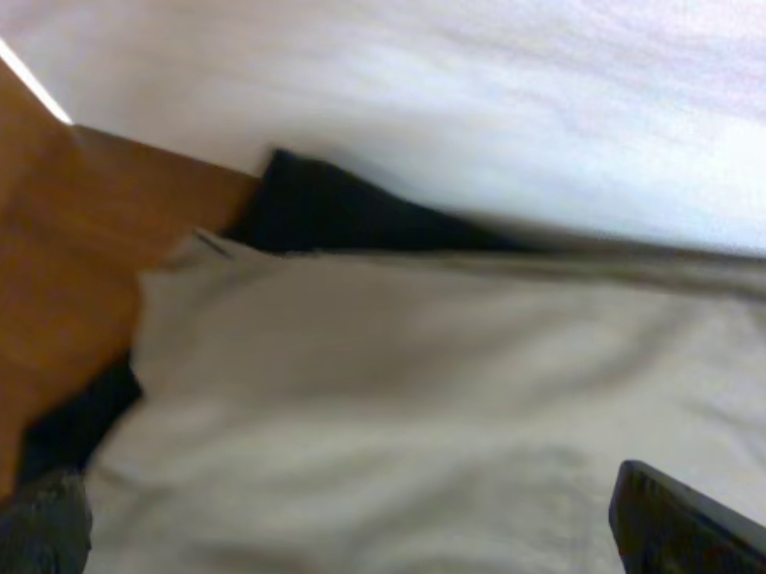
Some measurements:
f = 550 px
to reach the black cloth located at (x=316, y=210) do the jaws go right? (Y/N) N
How far does the TCP still need to travel forward to reach the level of the black cloth located at (x=316, y=210)? A rough figure will do. 175 mm
